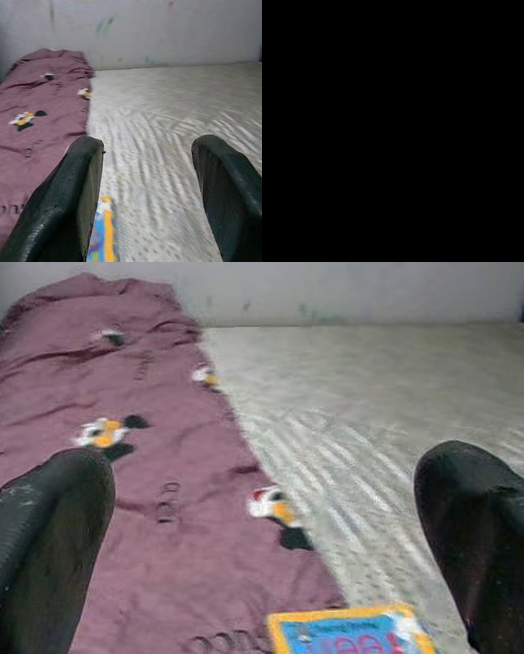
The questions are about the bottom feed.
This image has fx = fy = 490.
1. How far does the spot at (177,571) lie from the point of view of this shot, in mm?
548
2. Could you check if the spot at (219,631) is closer to the camera than 1000 mm? True or false?
True
3. Give an estimate of the distance between the spot at (177,571) and the spot at (468,411). [mm]
753
4. depth from camera for the spot at (196,582)
[mm]
531
5. Distance of the spot at (83,380) from the lens, in mm?
970
6. distance the spot at (219,631) and the spot at (196,582)
[mm]
106
7. What's the distance from my viewpoint to the spot at (468,411), in mm?
1041
